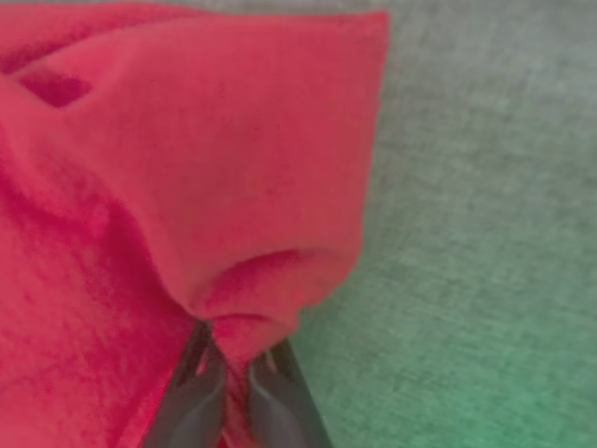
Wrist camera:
* **the spot at pixel (x=574, y=281) z distance from camera (centimetres):** 8.5
* **the spot at pixel (x=557, y=213) distance to camera (centimetres):** 8.4
* **the spot at pixel (x=510, y=362) observed depth (centimetres):** 8.8
* **estimated depth of the spot at pixel (x=548, y=349) (centimetres):** 8.6
* **the spot at pixel (x=365, y=315) depth (from camera) (centimetres):** 9.1
* **lens-to-spot at pixel (x=587, y=231) distance (centimetres):** 8.4
* **estimated depth of the spot at pixel (x=558, y=149) (centimetres):** 8.3
